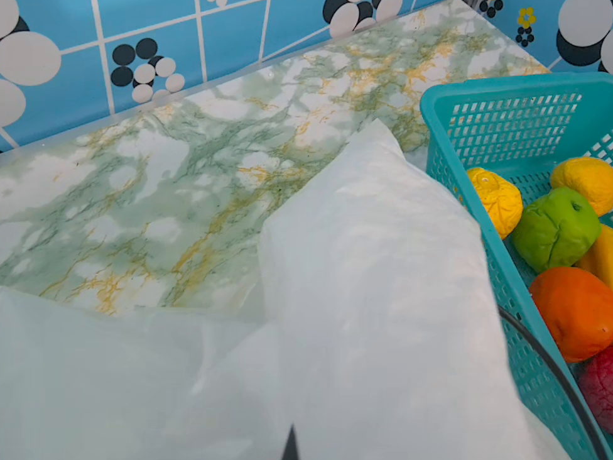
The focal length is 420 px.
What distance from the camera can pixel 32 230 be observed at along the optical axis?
39.3 centimetres

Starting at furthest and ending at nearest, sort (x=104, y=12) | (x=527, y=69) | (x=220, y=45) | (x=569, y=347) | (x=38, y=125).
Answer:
(x=527, y=69), (x=220, y=45), (x=38, y=125), (x=104, y=12), (x=569, y=347)

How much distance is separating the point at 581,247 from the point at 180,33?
0.467m

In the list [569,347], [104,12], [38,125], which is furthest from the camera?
[38,125]

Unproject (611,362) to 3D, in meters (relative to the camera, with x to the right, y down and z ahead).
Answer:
(0.241, 0.097, 0.340)

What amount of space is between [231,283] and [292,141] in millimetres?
176

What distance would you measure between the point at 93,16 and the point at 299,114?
235 mm

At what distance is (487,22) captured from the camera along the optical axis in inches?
25.71

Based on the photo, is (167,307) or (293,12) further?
(293,12)

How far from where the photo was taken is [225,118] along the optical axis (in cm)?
48.8

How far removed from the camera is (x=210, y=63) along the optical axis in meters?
0.526

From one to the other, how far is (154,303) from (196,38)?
29.4 centimetres

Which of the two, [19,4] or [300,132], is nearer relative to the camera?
[19,4]

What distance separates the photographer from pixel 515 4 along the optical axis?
673 millimetres

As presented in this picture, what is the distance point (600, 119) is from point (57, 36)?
58.4 cm

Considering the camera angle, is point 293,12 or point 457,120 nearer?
point 457,120

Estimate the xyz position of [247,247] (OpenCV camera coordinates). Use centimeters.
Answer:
(-5.6, 1.3, 41.3)

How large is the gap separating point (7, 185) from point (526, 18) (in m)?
0.756

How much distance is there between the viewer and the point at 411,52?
58.9cm

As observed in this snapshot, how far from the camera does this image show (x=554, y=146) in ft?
1.646

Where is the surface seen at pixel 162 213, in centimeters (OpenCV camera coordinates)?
(-14.0, -1.7, 41.8)

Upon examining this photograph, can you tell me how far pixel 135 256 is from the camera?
0.394 metres

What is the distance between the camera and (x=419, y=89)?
0.552 meters
